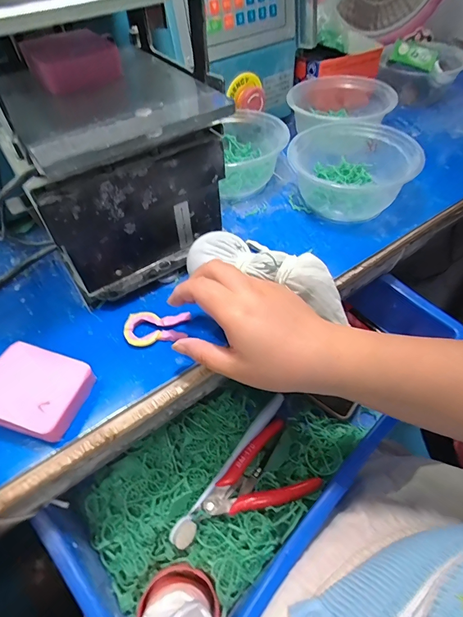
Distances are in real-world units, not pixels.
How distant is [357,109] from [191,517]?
0.568 metres

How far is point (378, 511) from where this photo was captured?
12.79 inches

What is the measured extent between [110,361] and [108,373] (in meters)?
0.012

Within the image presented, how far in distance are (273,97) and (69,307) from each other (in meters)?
0.401

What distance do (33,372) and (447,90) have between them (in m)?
0.664

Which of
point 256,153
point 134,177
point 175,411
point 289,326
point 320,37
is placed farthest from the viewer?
point 320,37

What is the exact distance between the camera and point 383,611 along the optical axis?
0.228m

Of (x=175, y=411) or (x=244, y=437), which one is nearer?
(x=175, y=411)

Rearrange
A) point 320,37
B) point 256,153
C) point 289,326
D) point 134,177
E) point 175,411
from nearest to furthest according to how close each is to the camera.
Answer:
point 289,326
point 134,177
point 175,411
point 256,153
point 320,37

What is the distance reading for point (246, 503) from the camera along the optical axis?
1.133 feet

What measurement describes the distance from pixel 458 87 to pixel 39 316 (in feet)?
2.224

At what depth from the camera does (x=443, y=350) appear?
27.1 cm

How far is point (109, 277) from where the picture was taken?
338mm

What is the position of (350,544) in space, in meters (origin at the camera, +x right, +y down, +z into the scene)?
(0.097, 0.191, 0.296)

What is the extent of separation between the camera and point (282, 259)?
30.9 cm

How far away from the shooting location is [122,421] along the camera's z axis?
0.277m

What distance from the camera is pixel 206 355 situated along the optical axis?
0.876ft

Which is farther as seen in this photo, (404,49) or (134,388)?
(404,49)

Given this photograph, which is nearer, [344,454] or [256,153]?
[344,454]

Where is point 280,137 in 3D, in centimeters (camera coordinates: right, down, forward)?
(5.9, -20.8, 44.3)

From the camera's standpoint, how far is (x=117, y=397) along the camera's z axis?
0.939 ft

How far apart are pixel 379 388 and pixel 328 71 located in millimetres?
462

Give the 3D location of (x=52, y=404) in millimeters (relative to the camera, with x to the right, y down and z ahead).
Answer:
(-130, 70, 265)
